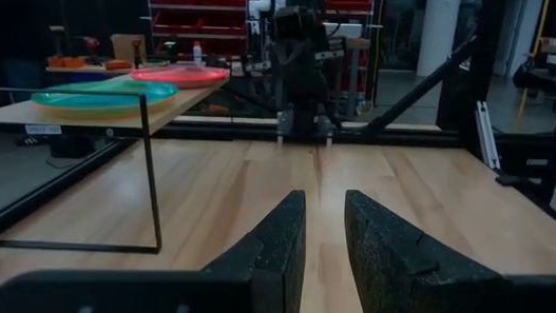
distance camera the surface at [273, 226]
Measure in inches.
Roughly 3.1in.

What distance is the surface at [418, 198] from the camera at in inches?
Approximately 20.6in.

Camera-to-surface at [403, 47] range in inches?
It's 177.1in away.

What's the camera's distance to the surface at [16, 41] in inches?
That's 103.3in.

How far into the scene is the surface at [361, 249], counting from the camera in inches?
3.4in or so.

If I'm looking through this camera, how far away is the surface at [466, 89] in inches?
Roughly 28.0in from the viewpoint.

